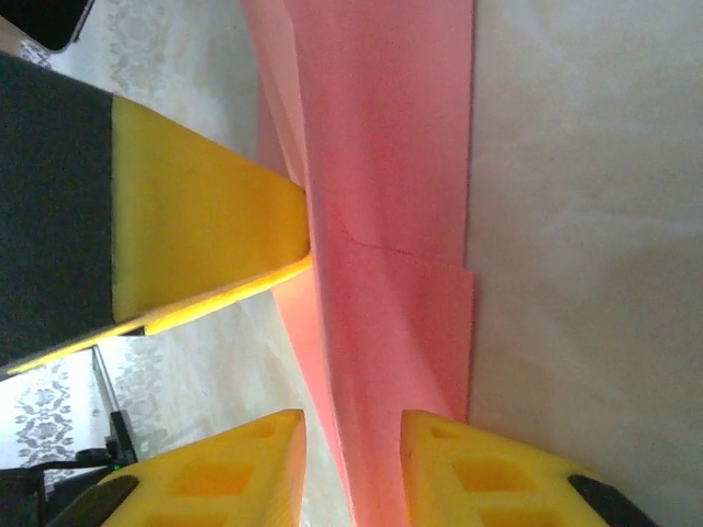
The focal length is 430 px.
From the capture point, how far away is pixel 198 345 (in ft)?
0.781

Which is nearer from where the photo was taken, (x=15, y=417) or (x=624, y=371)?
(x=624, y=371)

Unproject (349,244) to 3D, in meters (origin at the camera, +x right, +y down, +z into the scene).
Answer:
(0.000, -0.006, 0.110)

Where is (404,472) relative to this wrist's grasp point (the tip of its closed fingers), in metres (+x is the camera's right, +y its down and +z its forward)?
(0.010, 0.006, -0.006)

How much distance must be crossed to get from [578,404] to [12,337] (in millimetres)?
91

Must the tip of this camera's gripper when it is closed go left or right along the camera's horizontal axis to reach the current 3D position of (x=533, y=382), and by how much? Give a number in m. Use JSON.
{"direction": "right", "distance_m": 0.033}

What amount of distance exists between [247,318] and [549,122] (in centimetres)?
14.0

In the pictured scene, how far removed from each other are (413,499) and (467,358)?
1.14 inches

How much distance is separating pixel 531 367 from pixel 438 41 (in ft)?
0.222

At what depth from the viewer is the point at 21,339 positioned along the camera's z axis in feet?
0.213

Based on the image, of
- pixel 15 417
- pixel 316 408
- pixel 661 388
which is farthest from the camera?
pixel 15 417

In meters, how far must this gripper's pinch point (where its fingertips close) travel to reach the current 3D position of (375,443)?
0.021

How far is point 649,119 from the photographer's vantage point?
0.201 ft

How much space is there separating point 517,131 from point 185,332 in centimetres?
22.9

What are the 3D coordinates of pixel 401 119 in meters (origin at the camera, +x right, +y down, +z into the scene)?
(0.011, -0.034, 0.097)

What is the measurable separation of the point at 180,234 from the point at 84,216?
0.014 metres

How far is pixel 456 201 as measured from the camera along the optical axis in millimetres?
89

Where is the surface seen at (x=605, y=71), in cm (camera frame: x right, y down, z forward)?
(3.9, -3.0, 6.5)

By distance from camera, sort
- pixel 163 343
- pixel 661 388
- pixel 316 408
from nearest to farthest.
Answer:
pixel 661 388
pixel 316 408
pixel 163 343

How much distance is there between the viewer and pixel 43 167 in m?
0.066

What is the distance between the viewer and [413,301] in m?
0.099

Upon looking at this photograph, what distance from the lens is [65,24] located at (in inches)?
4.99

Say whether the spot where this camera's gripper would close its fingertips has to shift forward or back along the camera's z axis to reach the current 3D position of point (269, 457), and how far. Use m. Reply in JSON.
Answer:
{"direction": "back", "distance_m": 0.024}

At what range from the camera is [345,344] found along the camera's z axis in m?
0.113

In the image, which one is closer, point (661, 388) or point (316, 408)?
point (661, 388)

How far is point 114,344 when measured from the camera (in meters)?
0.490

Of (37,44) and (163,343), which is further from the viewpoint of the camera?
(163,343)
